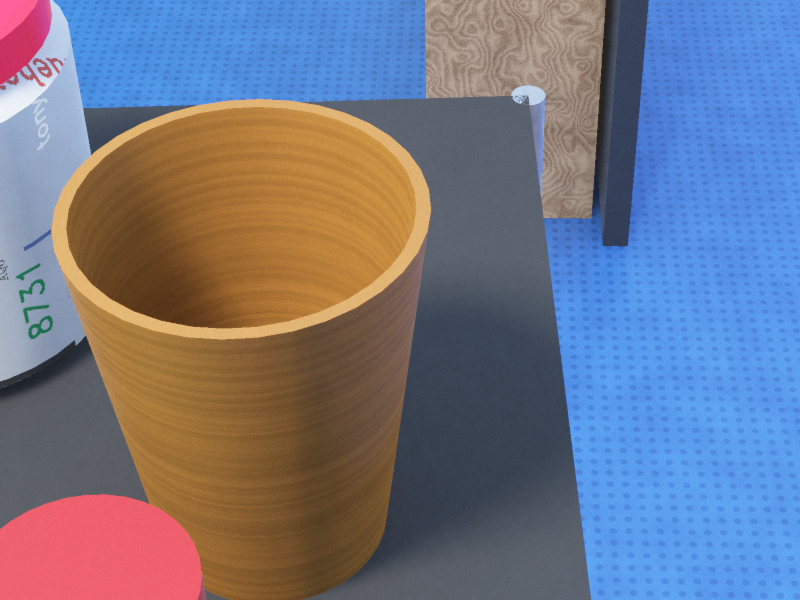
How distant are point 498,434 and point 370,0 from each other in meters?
2.705

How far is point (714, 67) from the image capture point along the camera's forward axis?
291.0 cm

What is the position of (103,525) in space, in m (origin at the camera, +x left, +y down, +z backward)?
(0.038, 0.029, -0.224)

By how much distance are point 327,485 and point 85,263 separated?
7.0cm

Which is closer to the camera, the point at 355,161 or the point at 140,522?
the point at 140,522

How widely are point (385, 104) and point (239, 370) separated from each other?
22.7 centimetres

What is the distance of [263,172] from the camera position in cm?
39.8

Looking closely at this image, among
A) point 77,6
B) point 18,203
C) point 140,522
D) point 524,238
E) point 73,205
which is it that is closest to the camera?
point 140,522

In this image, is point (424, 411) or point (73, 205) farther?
point (424, 411)

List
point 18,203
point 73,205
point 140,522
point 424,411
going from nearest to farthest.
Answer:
point 140,522 < point 73,205 < point 18,203 < point 424,411

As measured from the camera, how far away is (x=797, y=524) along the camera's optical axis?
2.171 metres

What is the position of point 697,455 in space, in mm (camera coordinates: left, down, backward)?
(-386, 202, -2261)

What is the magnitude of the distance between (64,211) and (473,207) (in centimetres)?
17.6

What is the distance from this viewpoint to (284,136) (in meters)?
0.392

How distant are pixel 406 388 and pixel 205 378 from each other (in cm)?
12.2

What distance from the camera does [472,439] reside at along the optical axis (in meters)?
0.443

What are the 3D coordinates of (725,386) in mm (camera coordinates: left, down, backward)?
(-440, 117, -2353)

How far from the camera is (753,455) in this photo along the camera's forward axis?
2.259 m

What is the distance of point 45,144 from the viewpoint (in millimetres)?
422

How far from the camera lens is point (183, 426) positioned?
357 mm

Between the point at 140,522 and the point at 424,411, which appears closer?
the point at 140,522

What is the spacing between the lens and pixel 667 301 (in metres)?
2.482

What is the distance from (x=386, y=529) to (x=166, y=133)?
11.0cm
